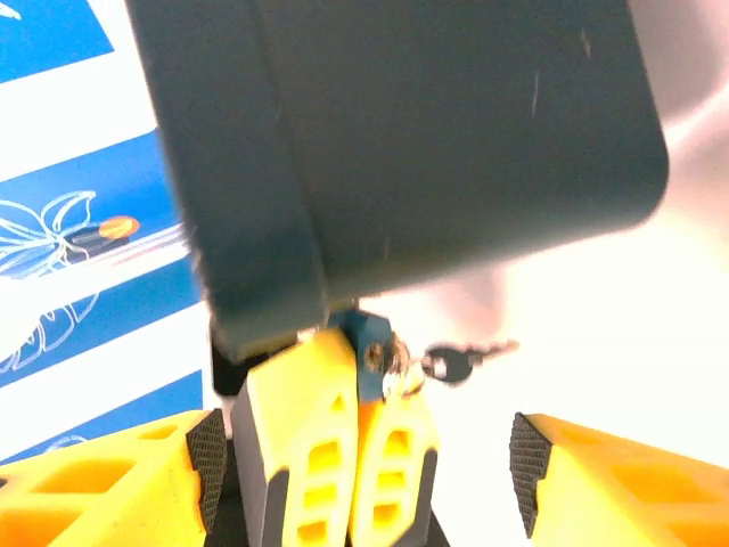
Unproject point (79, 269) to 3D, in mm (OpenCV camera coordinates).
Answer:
(-490, -4, 770)

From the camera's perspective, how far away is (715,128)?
80mm

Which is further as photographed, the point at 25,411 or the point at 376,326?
the point at 25,411

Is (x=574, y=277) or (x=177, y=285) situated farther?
(x=177, y=285)

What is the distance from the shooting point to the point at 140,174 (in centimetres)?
64.1

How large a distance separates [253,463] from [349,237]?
0.10 metres

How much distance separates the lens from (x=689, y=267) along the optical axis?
0.10 meters

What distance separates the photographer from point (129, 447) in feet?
0.24

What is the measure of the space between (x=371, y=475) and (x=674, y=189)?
4.10 inches

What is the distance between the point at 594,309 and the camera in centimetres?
13.1

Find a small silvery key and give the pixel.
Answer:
(456, 365)

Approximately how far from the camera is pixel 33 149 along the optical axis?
52.9cm

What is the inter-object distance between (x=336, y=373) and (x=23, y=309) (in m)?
0.86

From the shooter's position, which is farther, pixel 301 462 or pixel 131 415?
pixel 131 415

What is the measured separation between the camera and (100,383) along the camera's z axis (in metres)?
0.73

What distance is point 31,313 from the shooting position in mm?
761

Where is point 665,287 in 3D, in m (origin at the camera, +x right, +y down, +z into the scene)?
(0.072, 0.004, 0.104)

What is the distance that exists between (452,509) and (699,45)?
0.47 meters
